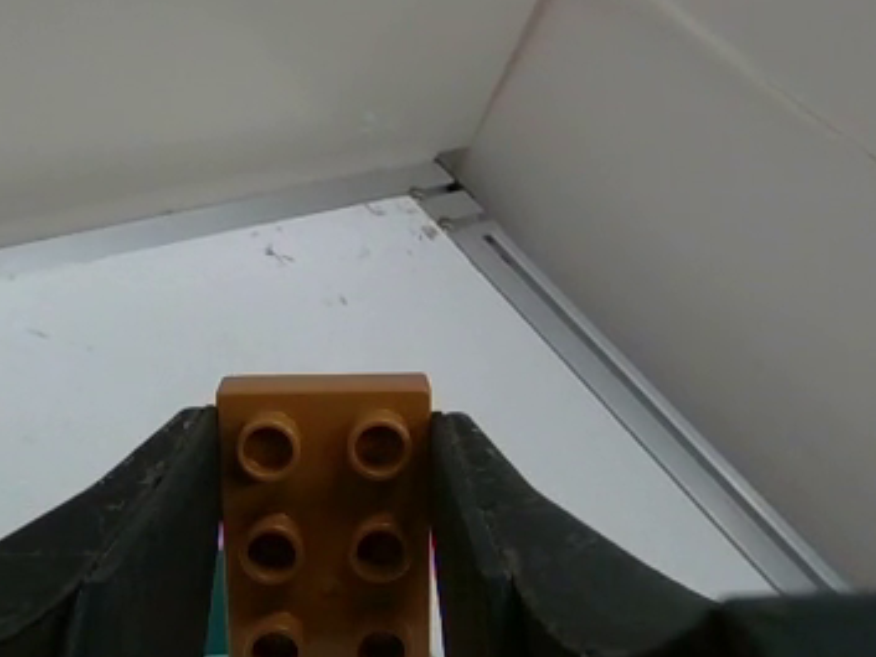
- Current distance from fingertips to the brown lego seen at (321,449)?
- 0.009 metres
